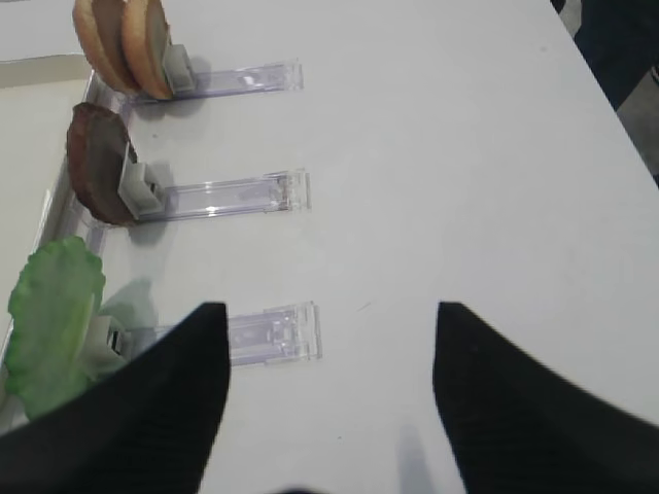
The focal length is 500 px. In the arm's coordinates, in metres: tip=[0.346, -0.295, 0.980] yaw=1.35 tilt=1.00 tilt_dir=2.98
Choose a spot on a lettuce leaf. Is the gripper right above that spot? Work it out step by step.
Lettuce leaf: pixel (53, 320)
Where the gripper would land: (362, 481)
Gap right in the image: about -0.165 m
Gap up in the image: about 0.072 m
Image right, in the arm's axes = (cos(yaw), sin(yaw)) = (cos(1.35), sin(1.35)) = (0.219, 0.976)
Image up, in the arm's axes = (-sin(yaw), cos(yaw)) = (-0.976, 0.219)
Move = gap right * image right + gap up * image up = -0.165 * (0.219, 0.976) + 0.072 * (-0.976, 0.219) = (-0.106, -0.145) m
New position = tip + move = (0.346, -0.295) + (-0.106, -0.145) = (0.240, -0.440) m
Length of the move = sqrt((-0.106)^2 + (-0.145)^2) = 0.180 m
Lined up (within 0.02 m)? 0.180 >= 0.02, so no
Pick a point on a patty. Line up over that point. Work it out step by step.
Patty: pixel (98, 165)
Where the gripper would land: (362, 481)
Gap right in the image: about -0.171 m
Gap up in the image: about 0.188 m
Image right, in the arm's axes = (cos(yaw), sin(yaw)) = (cos(1.35), sin(1.35)) = (0.219, 0.976)
Image up, in the arm's axes = (-sin(yaw), cos(yaw)) = (-0.976, 0.219)
Move = gap right * image right + gap up * image up = -0.171 * (0.219, 0.976) + 0.188 * (-0.976, 0.219) = (-0.221, -0.126) m
New position = tip + move = (0.346, -0.295) + (-0.221, -0.126) = (0.125, -0.421) m
Length of the move = sqrt((-0.221)^2 + (-0.126)^2) = 0.254 m
Already lined up (within 0.02 m)? 0.254 >= 0.02, so no
